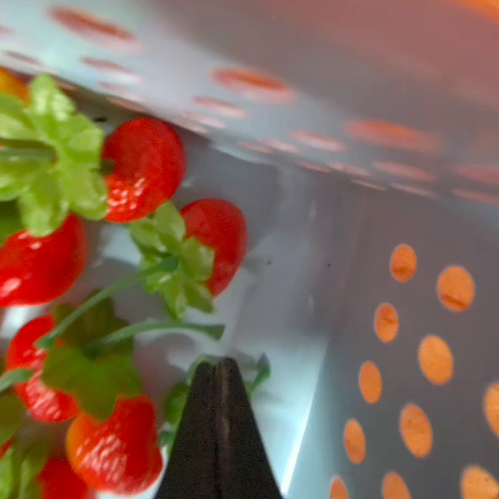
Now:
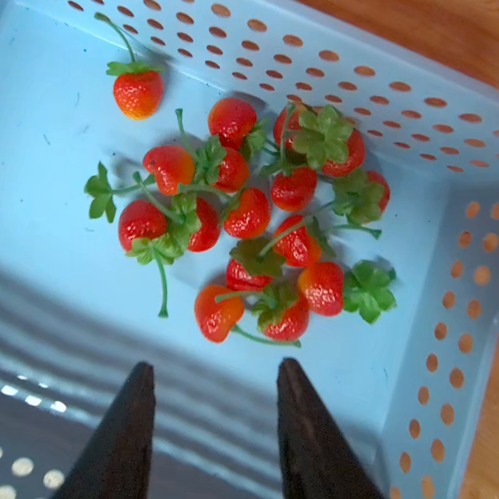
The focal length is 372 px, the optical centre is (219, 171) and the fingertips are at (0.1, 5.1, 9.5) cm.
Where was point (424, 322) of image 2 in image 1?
[312, 473]
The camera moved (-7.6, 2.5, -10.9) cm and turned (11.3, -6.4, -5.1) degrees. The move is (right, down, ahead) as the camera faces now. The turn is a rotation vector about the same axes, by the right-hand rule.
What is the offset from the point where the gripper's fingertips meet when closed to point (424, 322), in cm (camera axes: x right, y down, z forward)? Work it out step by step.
Match in image 1: (312, 473)
Lens distortion: small
Without the rotation = (312, 473) rotated by (-11.3, 6.4, 5.1) degrees = (346, 648)
Shift in y = 648 - 322 = 326 px
Pixels from centre = 648 - 171 = 477 px
Depth = (focal length * move down - pixels from centre * move ahead) / shift = (372 * 2.5 - 477 * (-10.9)) / 326 = (930 - (-5199.3)) / 326 = 6129.3 / 326 = 18.8 cm
Right of the camera ~ 10.4 cm
Down from the camera ~ 7.1 cm
Offset = (right, down, depth) - fingertips = (10.4, 7.1, 18.8) - (0.1, 5.1, 9.5) = (10.3, 2.0, 9.3) cm
If I closed now, would that point be between the fingertips? no
